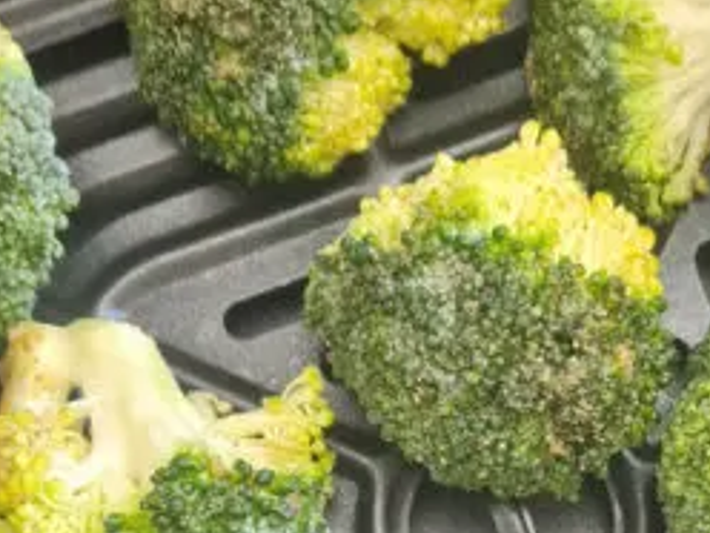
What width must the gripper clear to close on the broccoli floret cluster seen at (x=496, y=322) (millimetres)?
44 millimetres

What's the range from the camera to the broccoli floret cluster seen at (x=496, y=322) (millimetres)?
347 millimetres

